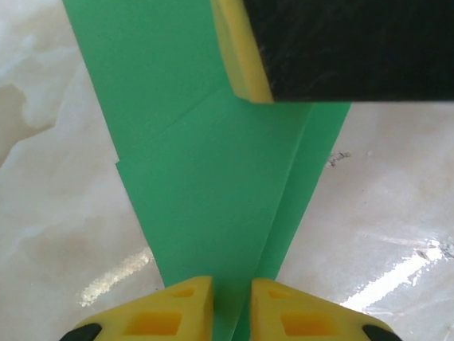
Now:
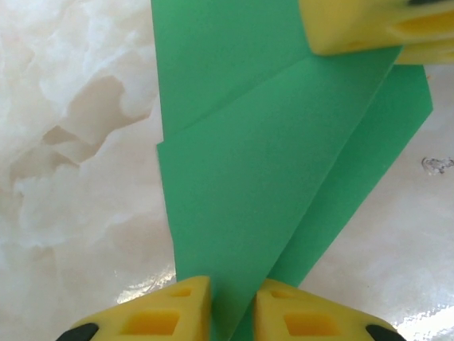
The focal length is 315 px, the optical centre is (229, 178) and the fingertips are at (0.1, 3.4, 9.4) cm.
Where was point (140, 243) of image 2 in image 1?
[55, 255]
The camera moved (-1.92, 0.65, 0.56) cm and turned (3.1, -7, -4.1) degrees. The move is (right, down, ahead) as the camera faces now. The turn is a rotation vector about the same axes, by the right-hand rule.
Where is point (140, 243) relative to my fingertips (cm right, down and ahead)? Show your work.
Match in image 1: (55, 255)
Lens distortion: small
With the camera's turn undone = (55, 255) rotated by (-3.1, 7, 4.1) degrees = (95, 257)
Parallax in x = 95 - 140 = -45 px
Pixels from centre = 95 - 229 = -134 px
Depth = (focal length * move right - pixels from centre * move ahead) / parallax = (315 * (-1.92) - (-134) * 0.56) / (-45) = (-604.8 - (-75.04)) / (-45) = -529.76 / (-45) = 11.8 cm
Right of the camera = (x - centre x) * depth / focal length = (140 - 229) * 11.8 / 315 = -3.3 cm
Down from the camera = (y - centre y) * depth / focal length = (243 - 178) * 11.8 / 315 = 2.4 cm
Offset = (right, down, depth) - fingertips = (-3.3, 2.4, 11.8) - (0.1, 3.4, 9.4) = (-3.4, -1.0, 2.4) cm
Between the fingers? no
